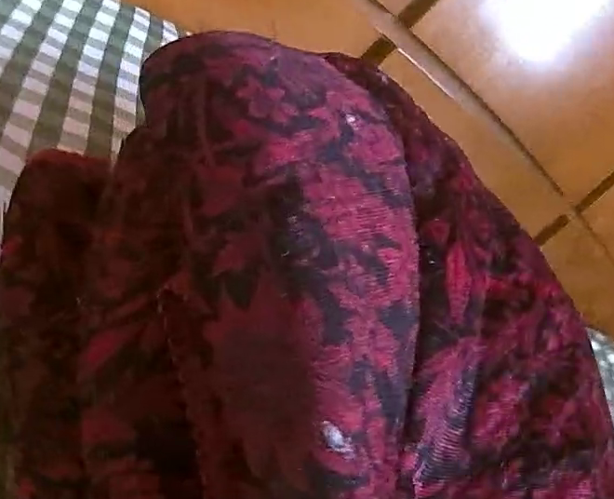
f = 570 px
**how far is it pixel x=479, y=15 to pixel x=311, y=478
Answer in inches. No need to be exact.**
24 in

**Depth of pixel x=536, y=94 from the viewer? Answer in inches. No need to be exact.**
26 in

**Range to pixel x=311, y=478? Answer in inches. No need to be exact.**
4 in

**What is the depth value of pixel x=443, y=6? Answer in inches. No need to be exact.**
23 in

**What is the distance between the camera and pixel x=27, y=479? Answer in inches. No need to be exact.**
5 in

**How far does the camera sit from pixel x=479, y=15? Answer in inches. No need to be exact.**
23 in

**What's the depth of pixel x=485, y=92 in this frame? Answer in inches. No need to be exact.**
26 in

